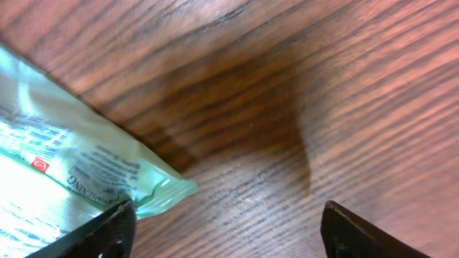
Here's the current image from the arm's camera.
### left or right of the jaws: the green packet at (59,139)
Left

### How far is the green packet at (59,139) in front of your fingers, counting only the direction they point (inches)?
Approx. 0.5 inches

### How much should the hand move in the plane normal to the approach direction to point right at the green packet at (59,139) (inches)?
2.7 inches left; 1.1 inches up

